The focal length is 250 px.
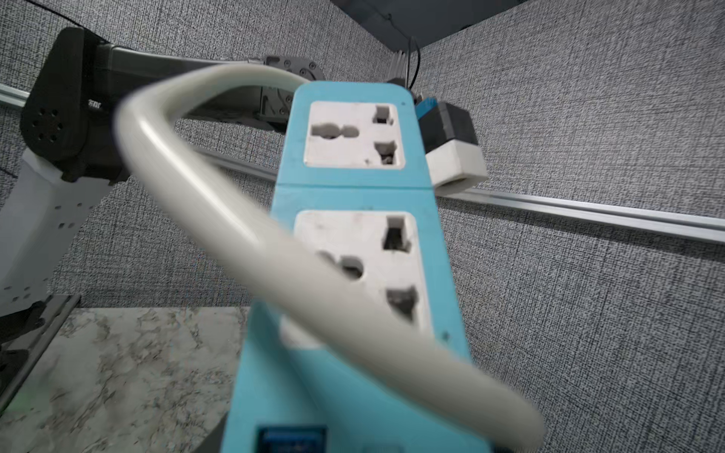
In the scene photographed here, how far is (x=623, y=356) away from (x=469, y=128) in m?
0.50

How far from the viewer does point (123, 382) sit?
0.44 meters

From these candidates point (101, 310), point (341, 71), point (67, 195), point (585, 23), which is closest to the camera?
point (67, 195)

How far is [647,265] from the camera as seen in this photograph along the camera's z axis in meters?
0.41

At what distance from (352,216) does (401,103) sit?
0.174ft

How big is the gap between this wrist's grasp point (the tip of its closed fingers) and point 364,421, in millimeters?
50

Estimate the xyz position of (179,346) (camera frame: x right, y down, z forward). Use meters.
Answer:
(-0.387, 0.264, 0.564)

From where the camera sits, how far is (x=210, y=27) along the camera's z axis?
690 mm

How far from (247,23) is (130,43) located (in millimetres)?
294

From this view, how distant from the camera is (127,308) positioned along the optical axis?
0.64 meters

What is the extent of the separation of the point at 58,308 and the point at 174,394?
0.38m

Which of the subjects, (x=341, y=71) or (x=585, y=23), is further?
(x=341, y=71)

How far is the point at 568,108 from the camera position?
530 mm

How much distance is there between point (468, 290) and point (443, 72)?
0.64 meters

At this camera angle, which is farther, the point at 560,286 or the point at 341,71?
the point at 341,71

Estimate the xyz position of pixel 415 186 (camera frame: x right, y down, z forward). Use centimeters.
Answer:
(1.8, -0.9, 7.6)

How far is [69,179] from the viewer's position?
266mm

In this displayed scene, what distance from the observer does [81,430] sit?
13.78 inches

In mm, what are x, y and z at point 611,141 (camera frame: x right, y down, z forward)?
(475, -135, 465)

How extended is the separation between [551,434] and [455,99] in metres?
0.77

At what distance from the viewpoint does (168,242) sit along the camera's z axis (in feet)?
2.36

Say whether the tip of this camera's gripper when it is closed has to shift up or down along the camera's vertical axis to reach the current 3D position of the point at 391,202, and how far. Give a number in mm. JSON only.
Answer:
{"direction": "up", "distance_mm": 56}

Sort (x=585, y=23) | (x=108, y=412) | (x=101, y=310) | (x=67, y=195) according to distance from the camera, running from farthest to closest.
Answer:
1. (x=101, y=310)
2. (x=585, y=23)
3. (x=108, y=412)
4. (x=67, y=195)

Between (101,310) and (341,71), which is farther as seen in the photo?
(341,71)

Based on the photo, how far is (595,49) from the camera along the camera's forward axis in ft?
1.66

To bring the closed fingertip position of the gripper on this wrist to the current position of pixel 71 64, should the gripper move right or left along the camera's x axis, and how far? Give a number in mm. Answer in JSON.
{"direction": "left", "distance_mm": 268}

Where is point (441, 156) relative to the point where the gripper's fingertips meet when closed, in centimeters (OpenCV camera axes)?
(5.5, -9.2, 7.8)
